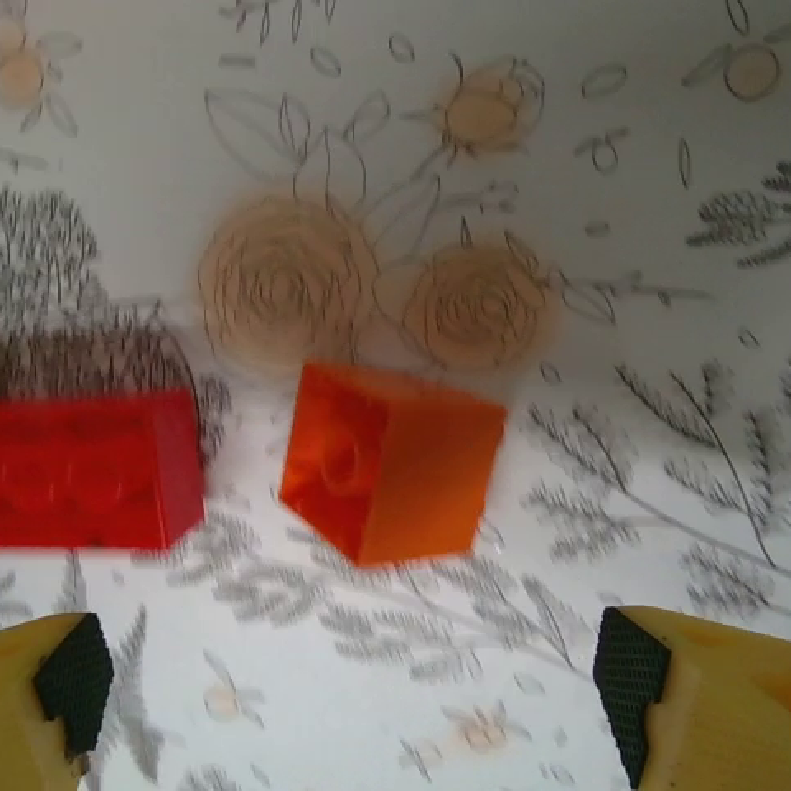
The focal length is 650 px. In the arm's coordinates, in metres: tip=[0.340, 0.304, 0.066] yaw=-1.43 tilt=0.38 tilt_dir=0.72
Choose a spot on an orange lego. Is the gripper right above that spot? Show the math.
Orange lego: at (391, 462)
Going straight down, the gripper lands at: (378, 578)
Gap right in the image ~ 0.002 m
Gap up in the image ~ 0.021 m
Image right, in the arm's axes = (cos(yaw), sin(yaw)) = (cos(-1.43), sin(-1.43)) = (0.140, -0.990)
Image up, in the arm's axes = (-sin(yaw), cos(yaw)) = (0.990, 0.140)
Move = gap right * image right + gap up * image up = 0.002 * (0.140, -0.990) + 0.021 * (0.990, 0.140) = (0.021, 0.001) m
Goal = tip + move = (0.340, 0.304) + (0.021, 0.001) = (0.361, 0.305) m
Length of the move = sqrt(0.021**2 + 0.001**2) = 0.021 m
Lined up (within 0.02 m)? 0.021 >= 0.02, so no
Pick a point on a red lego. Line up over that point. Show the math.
Red lego: at (45, 470)
Going straight down, the gripper lands at: (378, 578)
Gap right in the image ~ -0.072 m
Gap up in the image ~ 0.015 m
Image right, in the arm's axes = (cos(yaw), sin(yaw)) = (cos(-1.43), sin(-1.43)) = (0.140, -0.990)
Image up, in the arm's axes = (-sin(yaw), cos(yaw)) = (0.990, 0.140)
Move = gap right * image right + gap up * image up = -0.072 * (0.140, -0.990) + 0.015 * (0.990, 0.140) = (0.005, 0.073) m
Goal = tip + move = (0.340, 0.304) + (0.005, 0.073) = (0.345, 0.377) m
Length of the move = sqrt(0.005**2 + 0.073**2) = 0.073 m
Lined up already (within 0.02 m)? 0.073 >= 0.02, so no
